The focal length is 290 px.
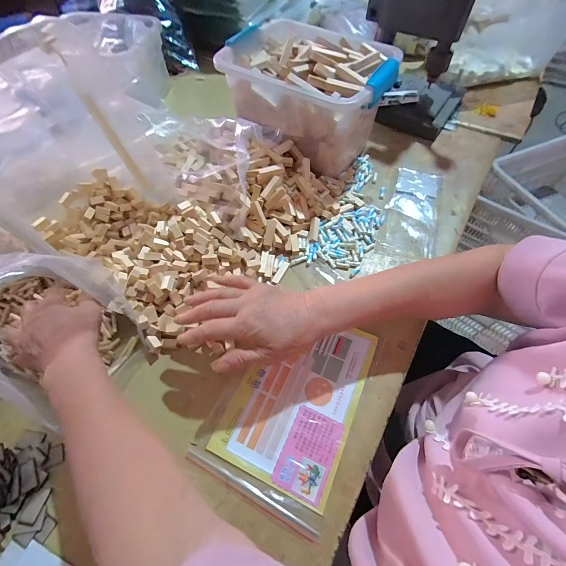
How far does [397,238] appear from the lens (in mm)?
471

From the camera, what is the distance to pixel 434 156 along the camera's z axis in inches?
22.27

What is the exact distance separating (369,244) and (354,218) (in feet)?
0.184

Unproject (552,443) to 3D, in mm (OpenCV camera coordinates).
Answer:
(165, 98, 179)

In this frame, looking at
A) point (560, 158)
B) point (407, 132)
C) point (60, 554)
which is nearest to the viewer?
point (60, 554)

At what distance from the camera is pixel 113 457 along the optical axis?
23.8 centimetres

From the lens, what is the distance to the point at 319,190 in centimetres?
49.7

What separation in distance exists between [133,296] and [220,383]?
0.525 ft

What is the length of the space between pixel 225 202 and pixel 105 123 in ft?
0.582

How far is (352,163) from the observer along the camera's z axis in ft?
1.844

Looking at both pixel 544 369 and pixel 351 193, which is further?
pixel 351 193

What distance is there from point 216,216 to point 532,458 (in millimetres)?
414

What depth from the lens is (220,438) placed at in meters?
0.337

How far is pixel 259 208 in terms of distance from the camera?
1.470 ft

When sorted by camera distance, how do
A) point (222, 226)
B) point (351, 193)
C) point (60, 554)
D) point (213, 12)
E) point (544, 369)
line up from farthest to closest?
point (213, 12), point (351, 193), point (222, 226), point (60, 554), point (544, 369)

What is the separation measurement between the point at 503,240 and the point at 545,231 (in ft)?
0.389

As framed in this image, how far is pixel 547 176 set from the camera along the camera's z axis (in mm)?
1484

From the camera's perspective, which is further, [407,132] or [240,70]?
[407,132]

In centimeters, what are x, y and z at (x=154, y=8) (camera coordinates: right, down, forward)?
(-30.7, -65.6, 70.1)

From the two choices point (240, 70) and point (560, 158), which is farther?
point (560, 158)

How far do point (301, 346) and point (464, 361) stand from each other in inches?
12.52

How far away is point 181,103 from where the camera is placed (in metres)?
0.716

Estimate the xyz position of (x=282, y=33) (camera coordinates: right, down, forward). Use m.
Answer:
(0.000, -0.450, 0.529)
